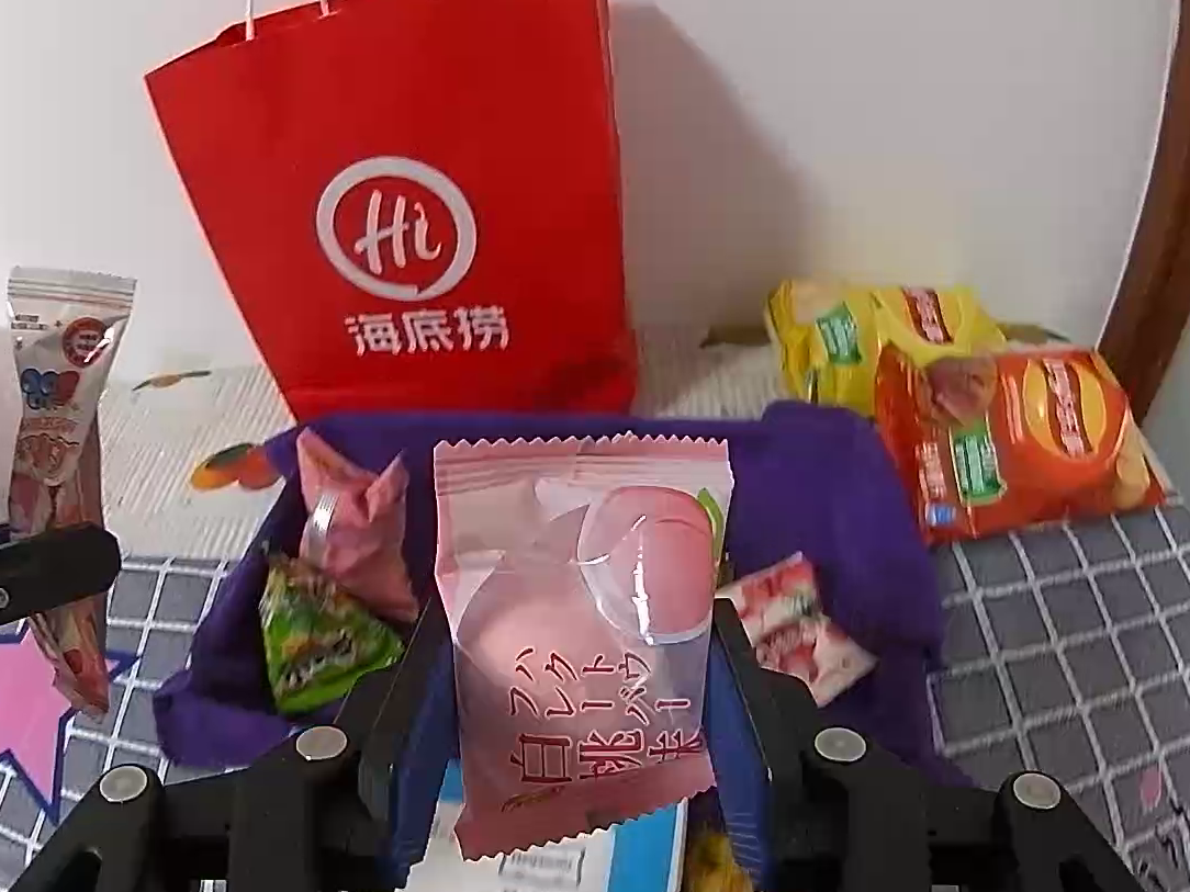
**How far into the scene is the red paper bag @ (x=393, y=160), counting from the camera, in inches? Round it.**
11 inches, roughly.

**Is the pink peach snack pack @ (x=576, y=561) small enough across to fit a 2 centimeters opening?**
nope

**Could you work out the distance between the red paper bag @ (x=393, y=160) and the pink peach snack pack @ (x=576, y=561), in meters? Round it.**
It's about 0.25 meters.

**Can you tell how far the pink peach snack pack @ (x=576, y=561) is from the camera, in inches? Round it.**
Roughly 4 inches from the viewpoint.

